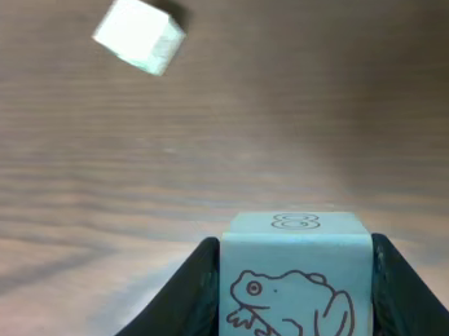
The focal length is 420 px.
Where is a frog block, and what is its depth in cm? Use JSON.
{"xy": [296, 256], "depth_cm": 7.9}
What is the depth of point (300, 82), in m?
0.250
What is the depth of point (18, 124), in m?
0.260
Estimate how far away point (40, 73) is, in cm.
26.6
